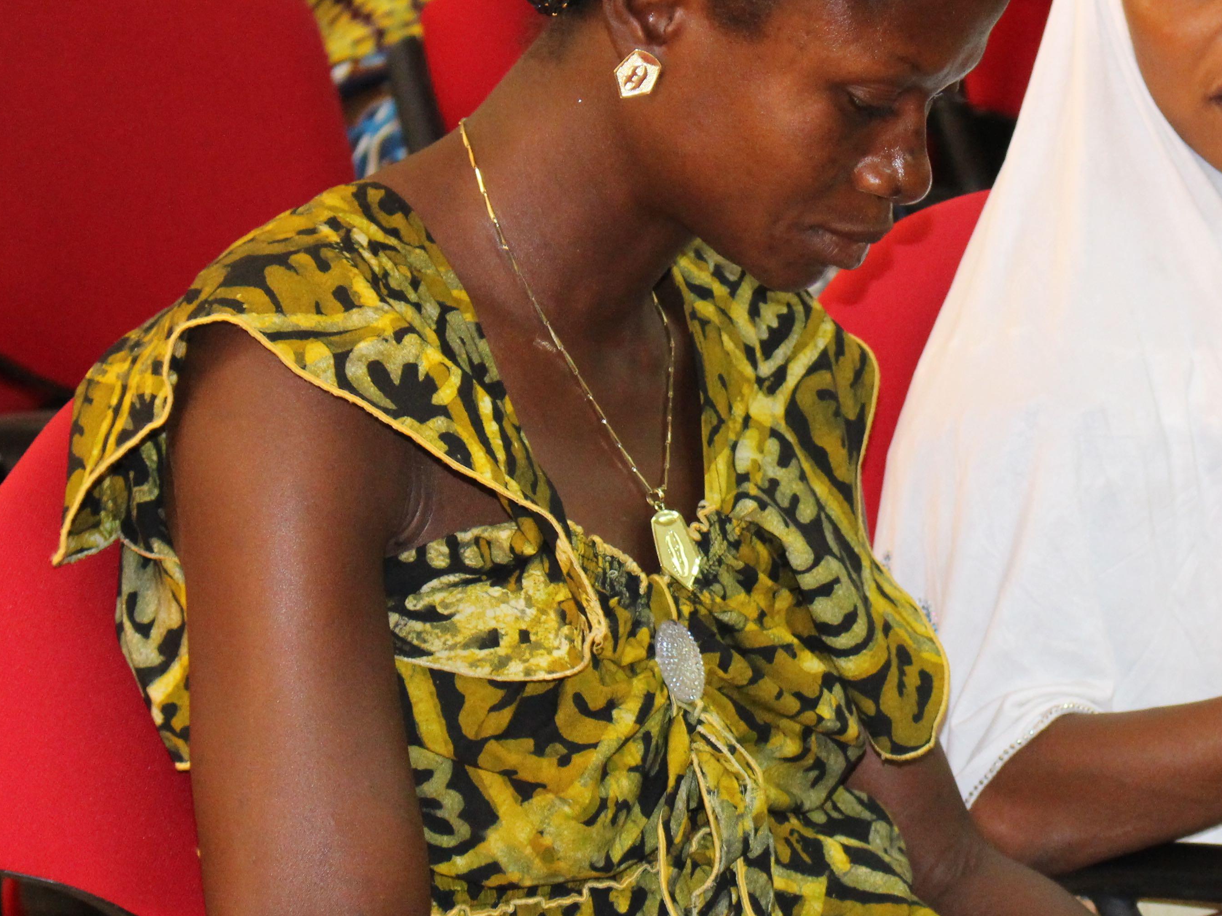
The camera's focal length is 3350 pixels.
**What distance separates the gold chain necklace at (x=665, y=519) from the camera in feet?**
4.6 ft.

